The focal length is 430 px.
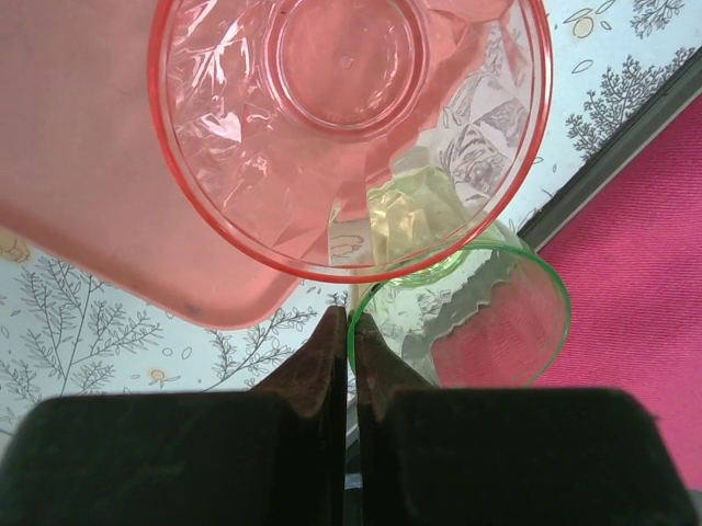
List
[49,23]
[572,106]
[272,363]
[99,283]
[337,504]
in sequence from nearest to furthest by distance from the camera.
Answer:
[337,504]
[49,23]
[572,106]
[99,283]
[272,363]

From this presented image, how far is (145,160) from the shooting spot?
0.186m

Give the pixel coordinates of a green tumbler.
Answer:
(484, 318)

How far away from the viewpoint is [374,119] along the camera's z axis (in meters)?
0.177

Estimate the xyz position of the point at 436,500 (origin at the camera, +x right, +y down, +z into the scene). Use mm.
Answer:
(6, 16, 29)

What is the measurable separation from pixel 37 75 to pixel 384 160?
0.141 metres

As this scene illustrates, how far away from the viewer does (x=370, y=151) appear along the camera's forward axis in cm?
18.2

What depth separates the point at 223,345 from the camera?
25.2 centimetres

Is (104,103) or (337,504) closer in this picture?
(337,504)

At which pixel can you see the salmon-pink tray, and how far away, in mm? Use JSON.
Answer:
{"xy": [87, 164], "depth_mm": 187}

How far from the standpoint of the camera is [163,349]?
25.3 centimetres

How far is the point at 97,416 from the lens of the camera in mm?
32

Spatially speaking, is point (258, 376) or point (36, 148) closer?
point (36, 148)

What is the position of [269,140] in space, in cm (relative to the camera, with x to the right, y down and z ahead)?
(-3.3, -5.3, 18.3)

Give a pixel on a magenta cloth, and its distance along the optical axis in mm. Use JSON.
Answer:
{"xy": [647, 253], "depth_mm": 180}

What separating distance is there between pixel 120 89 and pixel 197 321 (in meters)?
0.113

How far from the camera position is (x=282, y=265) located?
0.360ft

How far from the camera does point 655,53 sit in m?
0.168

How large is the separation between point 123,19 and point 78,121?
47 mm

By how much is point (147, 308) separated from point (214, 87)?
130 millimetres

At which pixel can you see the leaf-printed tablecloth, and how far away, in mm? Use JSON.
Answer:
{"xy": [66, 329], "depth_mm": 244}

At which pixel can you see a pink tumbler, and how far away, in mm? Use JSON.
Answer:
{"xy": [351, 121], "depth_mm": 177}
